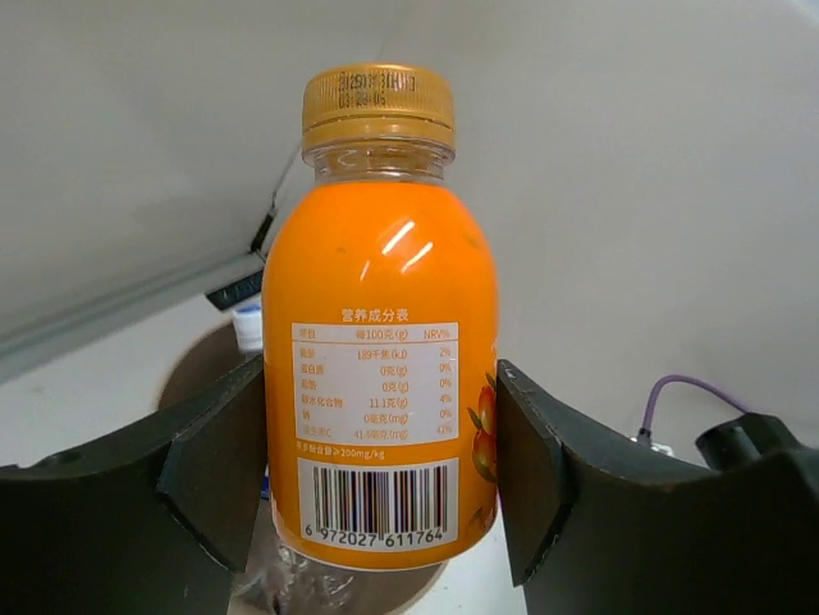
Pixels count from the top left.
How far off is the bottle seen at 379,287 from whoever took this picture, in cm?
roughly 10.5 cm

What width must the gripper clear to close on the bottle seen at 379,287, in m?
roughly 0.056 m

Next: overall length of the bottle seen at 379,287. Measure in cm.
roughly 11.3 cm

